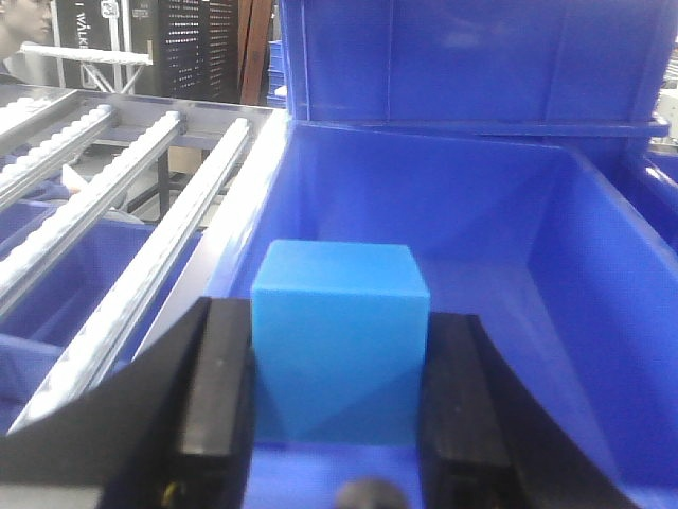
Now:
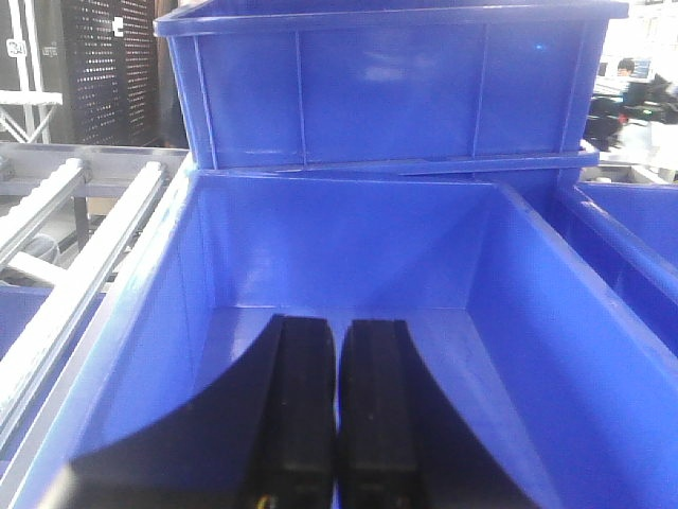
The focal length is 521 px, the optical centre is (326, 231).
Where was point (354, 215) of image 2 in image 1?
[429, 170]
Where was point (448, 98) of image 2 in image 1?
[526, 64]
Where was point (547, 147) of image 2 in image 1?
[618, 116]
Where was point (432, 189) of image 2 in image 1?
[504, 149]
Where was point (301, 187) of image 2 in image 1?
[383, 141]
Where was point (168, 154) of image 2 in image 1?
[254, 112]
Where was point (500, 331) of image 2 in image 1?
[556, 281]
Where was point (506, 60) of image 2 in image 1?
[586, 31]
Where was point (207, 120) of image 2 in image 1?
[305, 77]
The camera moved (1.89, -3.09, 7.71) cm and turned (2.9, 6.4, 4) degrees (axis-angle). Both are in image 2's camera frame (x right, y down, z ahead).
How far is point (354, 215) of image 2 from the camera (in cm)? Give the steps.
Same point in image 1: (429, 170)
Lens distortion: small
Without the rotation = (429, 170) rotated by (-2.9, -6.4, -4) degrees = (366, 192)
Parallax in y = 192 - 215 = -23 px
Pixels from centre = 192 - 231 = -39 px
Depth = (focal length * move down - pixels from centre * move ahead) / parallax = (521 * (-3.09) - (-39) * 7.71) / (-23) = (-1609.89 - (-300.69)) / (-23) = -1309.2 / (-23) = 56.9 cm
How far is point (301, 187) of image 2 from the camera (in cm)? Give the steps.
Same point in image 1: (383, 141)
Lens distortion: small
Without the rotation = (383, 141) rotated by (-2.9, -6.4, -4) degrees = (319, 167)
Parallax in y = 167 - 187 = -20 px
Pixels from centre = 167 - 231 = -64 px
Depth = (focal length * move down - pixels from centre * move ahead) / parallax = (521 * (-3.09) - (-64) * 7.71) / (-20) = (-1609.89 - (-493.44)) / (-20) = -1116.45 / (-20) = 55.8 cm
